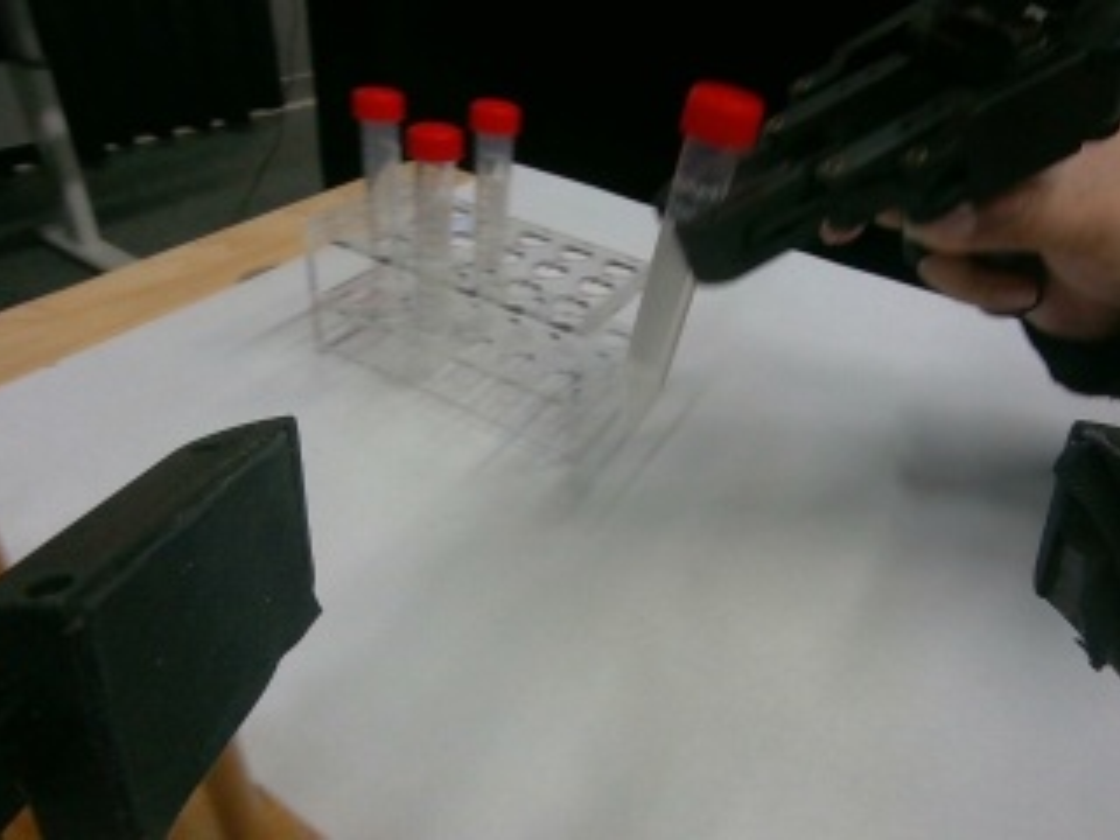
I'm about to grab the red cap at 722,106. How wide is it? (in cm) 2.0
How far away from the viewer does the red cap at 722,106 sit? (in cm) 20.7
